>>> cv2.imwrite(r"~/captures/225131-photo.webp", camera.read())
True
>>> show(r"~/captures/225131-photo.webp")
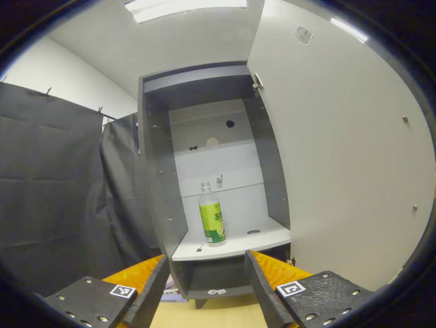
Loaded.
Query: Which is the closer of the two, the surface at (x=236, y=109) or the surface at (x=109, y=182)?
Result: the surface at (x=236, y=109)
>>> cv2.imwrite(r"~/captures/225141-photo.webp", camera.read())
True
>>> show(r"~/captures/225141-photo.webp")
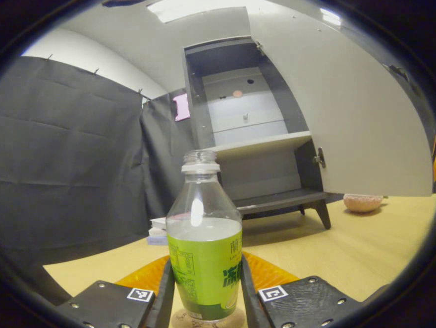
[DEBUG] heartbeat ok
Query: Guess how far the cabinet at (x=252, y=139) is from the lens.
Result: 46.8 cm
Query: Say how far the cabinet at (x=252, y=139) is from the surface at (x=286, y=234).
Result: 37.7 cm
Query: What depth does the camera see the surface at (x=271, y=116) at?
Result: 76.2 cm
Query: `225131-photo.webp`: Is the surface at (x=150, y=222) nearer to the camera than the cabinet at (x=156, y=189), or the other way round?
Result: the cabinet at (x=156, y=189)
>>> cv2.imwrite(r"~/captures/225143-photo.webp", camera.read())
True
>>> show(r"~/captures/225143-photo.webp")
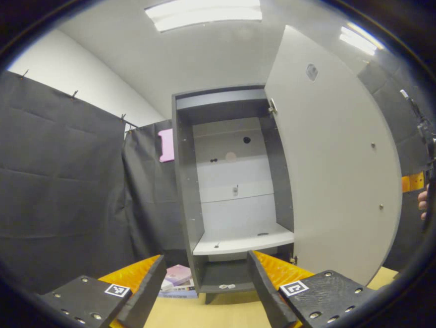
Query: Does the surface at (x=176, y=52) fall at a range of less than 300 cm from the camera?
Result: yes
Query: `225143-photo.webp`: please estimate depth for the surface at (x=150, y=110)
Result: 280.9 cm
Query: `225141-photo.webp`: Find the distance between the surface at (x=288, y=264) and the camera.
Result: 26.6 cm
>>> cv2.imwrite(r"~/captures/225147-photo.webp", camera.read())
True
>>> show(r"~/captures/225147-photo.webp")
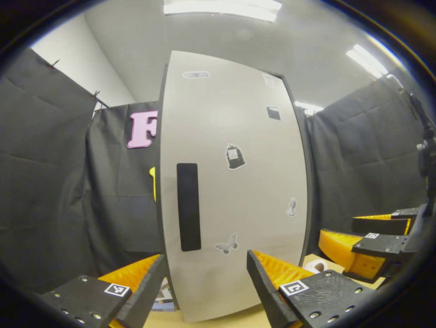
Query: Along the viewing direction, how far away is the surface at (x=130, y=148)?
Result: 98.5 cm
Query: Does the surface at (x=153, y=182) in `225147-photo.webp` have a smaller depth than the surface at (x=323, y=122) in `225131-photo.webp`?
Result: no
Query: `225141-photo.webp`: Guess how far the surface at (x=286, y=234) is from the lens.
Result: 46.1 cm
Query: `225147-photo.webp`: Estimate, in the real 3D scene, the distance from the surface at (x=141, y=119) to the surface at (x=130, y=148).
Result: 27.5 cm
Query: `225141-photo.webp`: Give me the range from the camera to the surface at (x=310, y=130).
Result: 43.1 cm
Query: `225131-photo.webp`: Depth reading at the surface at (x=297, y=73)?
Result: 24.1 cm
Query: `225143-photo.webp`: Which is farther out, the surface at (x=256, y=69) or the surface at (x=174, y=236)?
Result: the surface at (x=256, y=69)
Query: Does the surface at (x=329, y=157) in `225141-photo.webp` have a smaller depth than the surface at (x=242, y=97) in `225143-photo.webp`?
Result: yes
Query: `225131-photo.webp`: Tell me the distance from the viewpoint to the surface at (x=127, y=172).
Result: 104.2 cm
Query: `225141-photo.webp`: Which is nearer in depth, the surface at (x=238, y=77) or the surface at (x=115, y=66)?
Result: the surface at (x=238, y=77)
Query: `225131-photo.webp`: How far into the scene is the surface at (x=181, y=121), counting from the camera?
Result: 72.3 cm
